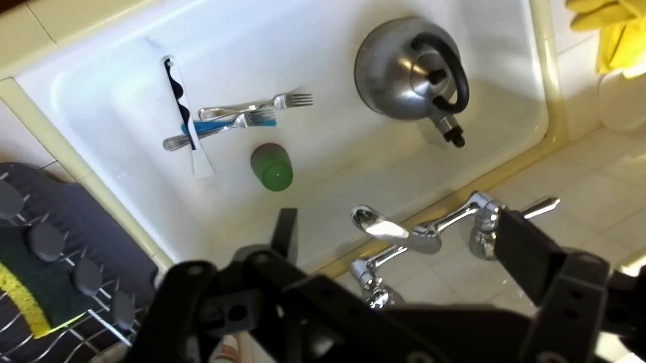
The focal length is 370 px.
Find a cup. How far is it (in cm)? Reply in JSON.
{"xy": [273, 168], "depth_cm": 64.8}
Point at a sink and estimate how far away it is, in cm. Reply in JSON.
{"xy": [327, 167], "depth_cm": 79.0}
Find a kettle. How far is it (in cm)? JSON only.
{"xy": [391, 70], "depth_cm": 66.4}
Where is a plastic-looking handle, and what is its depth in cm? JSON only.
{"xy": [460, 78], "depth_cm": 54.9}
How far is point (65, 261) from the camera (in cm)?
42.4
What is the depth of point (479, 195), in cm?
54.3
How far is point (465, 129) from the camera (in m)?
0.78
